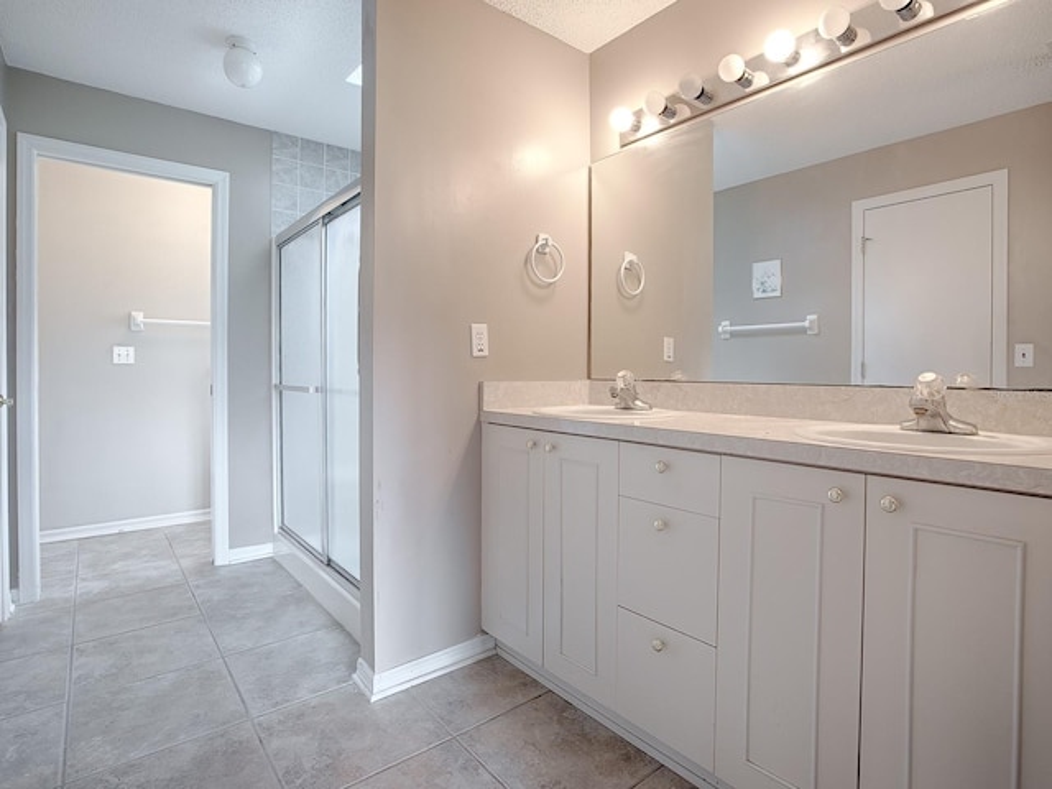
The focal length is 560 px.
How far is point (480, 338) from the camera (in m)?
1.931
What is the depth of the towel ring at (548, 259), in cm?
210.9
